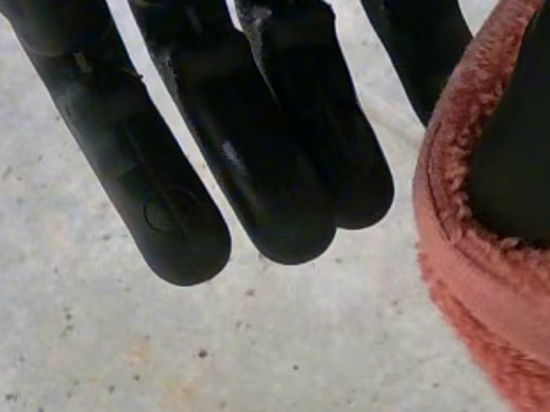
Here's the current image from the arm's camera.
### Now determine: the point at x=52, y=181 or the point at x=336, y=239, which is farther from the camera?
the point at x=52, y=181

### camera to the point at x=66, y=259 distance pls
about 69 centimetres

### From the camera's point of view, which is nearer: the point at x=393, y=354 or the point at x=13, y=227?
the point at x=393, y=354

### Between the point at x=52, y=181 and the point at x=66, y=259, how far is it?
about 9 centimetres

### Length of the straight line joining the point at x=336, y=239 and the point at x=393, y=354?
about 12 centimetres

